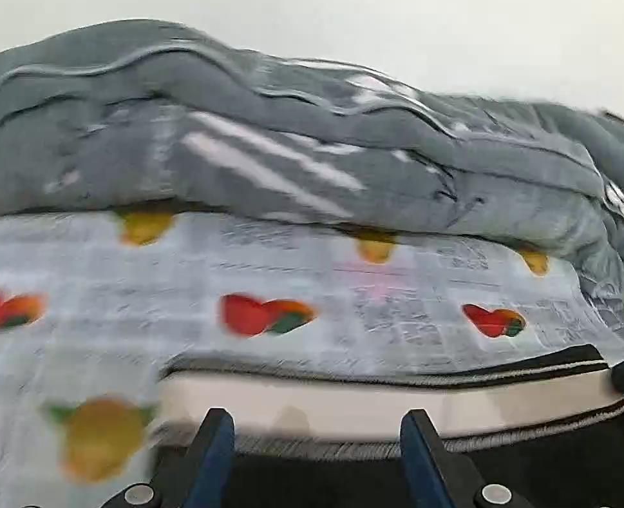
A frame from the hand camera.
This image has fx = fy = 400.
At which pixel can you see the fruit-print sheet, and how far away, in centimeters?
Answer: column 2, row 385, 20.5 centimeters
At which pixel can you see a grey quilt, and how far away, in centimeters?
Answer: column 259, row 153, 37.0 centimeters
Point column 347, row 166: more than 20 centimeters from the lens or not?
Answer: Yes.
